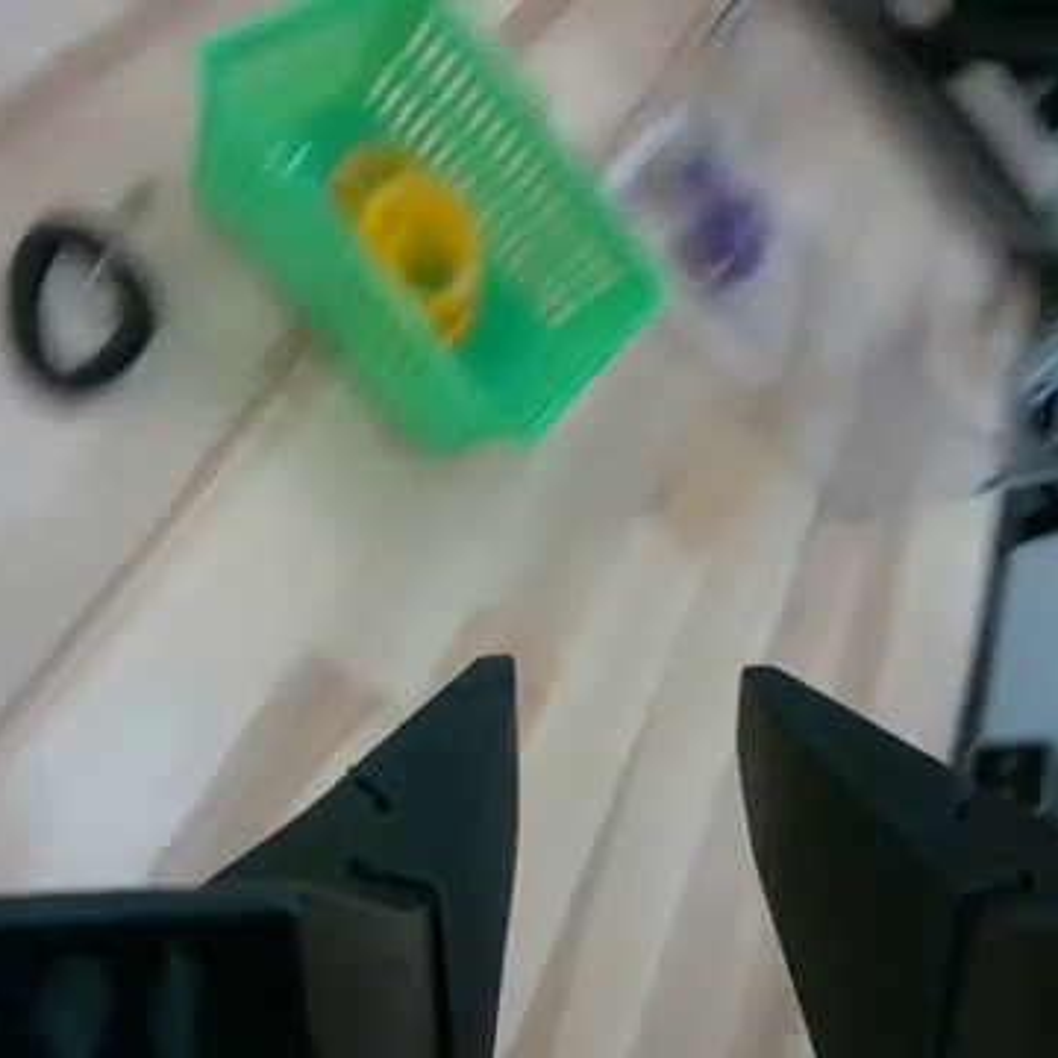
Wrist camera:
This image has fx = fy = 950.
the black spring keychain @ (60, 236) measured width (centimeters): 4.2
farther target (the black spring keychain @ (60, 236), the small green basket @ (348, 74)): small green basket
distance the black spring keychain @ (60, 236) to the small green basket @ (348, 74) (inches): 5.3
